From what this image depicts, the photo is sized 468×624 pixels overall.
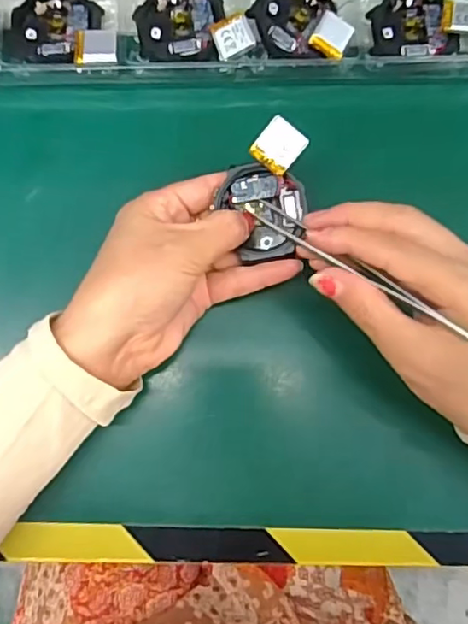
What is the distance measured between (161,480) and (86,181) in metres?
0.17

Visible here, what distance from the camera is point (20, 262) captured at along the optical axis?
0.32 m

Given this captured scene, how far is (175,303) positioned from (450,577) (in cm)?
97.8

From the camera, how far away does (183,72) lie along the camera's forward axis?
337mm

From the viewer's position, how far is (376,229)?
0.27 m

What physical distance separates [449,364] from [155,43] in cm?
24.2

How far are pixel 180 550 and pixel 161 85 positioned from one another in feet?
0.86

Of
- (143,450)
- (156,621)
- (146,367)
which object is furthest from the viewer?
(156,621)

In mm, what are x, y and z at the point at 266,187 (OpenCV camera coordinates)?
(17, -65, 299)

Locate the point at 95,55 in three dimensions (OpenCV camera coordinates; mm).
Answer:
(-77, -142, 314)

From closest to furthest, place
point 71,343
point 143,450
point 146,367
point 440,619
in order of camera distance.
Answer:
point 71,343 < point 146,367 < point 143,450 < point 440,619

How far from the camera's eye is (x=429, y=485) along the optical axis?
320 millimetres

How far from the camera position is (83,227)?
1.082ft

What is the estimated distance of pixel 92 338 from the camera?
0.25 metres

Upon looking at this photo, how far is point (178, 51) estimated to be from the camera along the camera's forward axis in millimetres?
332

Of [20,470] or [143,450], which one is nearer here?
[20,470]

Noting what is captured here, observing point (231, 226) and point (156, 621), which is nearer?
point (231, 226)

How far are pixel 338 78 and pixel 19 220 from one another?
206 mm

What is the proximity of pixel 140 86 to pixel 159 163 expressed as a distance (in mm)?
47

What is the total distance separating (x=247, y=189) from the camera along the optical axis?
0.987 feet

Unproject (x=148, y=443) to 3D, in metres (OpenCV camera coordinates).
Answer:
(-0.046, 0.071, 0.316)

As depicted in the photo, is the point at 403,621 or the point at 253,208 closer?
the point at 253,208

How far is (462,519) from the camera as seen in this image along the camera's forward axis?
0.32 meters
